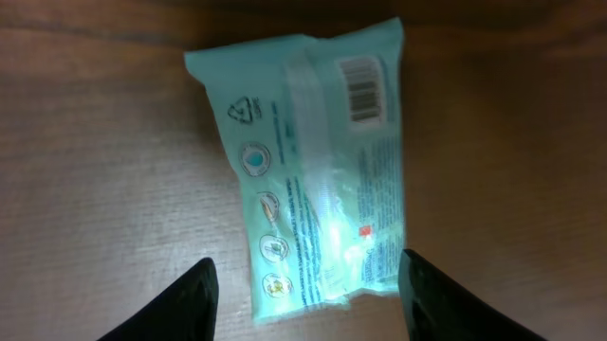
[request] What vertical correction in the tool frame aligns the tool tip with the mint-green soft pack at column 302, row 89? Report lengths in mm.
[reply] Up by 51 millimetres
[request] Tell me how far into the scene the mint-green soft pack at column 302, row 89 sits, measured from the camera. Report lengths in mm.
[reply] Around 111 millimetres
